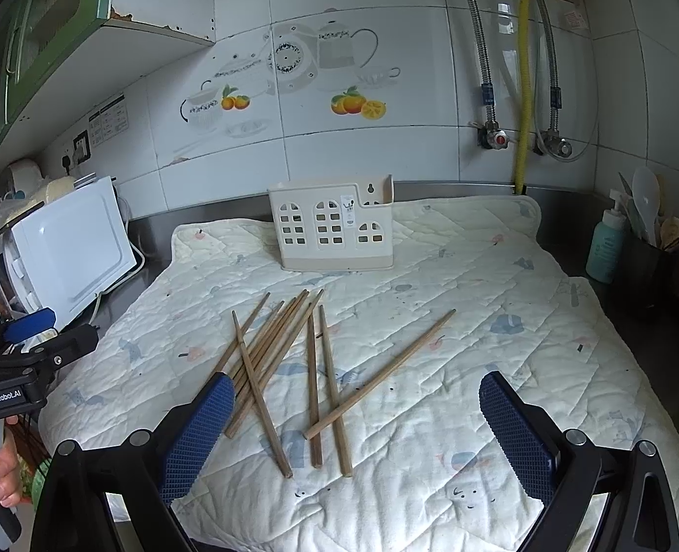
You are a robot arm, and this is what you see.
The surface at (498,85) and the surface at (584,279) are 37.6 cm apart.
Between the surface at (207,373) and the surface at (384,284), the more distant from the lens is the surface at (384,284).
Between the surface at (584,279) and the surface at (406,143), the one that comes first in depth is the surface at (584,279).
In this photo, of the surface at (531,481) and the surface at (244,274), the one closer to the camera is the surface at (531,481).
Between the surface at (531,481) and the surface at (207,373), the distance is 32.9 cm.
From where the picture was taken, the surface at (498,85) is about 42.1 cm away.
